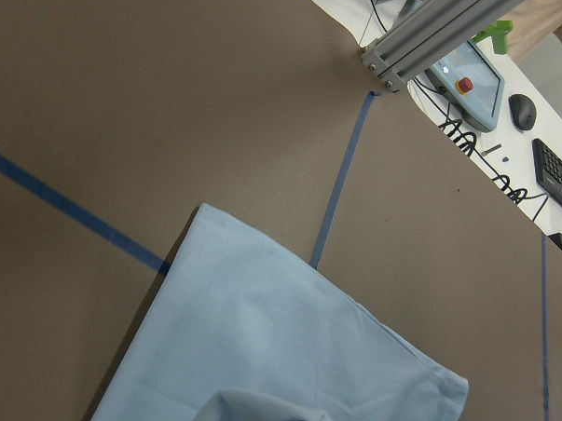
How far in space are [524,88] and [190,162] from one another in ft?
3.786

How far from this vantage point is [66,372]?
26.2cm

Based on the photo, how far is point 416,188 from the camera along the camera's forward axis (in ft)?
1.790

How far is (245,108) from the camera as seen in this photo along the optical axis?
42.3 centimetres

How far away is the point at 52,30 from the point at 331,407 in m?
0.375

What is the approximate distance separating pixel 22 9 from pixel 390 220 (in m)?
0.396

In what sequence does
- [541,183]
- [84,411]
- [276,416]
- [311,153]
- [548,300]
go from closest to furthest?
1. [276,416]
2. [84,411]
3. [311,153]
4. [548,300]
5. [541,183]

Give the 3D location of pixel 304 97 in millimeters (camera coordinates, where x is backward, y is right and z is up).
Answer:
(-479, 26, 125)

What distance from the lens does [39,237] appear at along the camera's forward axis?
0.279 m

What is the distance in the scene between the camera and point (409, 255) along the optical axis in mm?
492

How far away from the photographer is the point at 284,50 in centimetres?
48.7

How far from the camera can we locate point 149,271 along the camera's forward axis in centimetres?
31.3

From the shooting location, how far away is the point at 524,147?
3.454 feet

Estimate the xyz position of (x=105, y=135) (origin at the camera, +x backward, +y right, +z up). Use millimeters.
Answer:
(-330, -133, 57)

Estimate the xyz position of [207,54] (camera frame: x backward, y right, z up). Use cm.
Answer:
(-41.8, -7.1, 15.0)

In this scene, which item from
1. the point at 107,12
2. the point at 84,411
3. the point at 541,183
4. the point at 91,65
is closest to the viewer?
the point at 84,411

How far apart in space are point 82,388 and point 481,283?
483 mm

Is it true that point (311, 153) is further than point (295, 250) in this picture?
Yes

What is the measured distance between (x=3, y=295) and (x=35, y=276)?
0.021 m

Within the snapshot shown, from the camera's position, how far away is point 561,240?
2.774ft

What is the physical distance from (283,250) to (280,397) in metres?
0.122

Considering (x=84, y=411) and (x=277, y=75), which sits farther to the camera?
(x=277, y=75)

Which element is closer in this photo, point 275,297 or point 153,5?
point 275,297
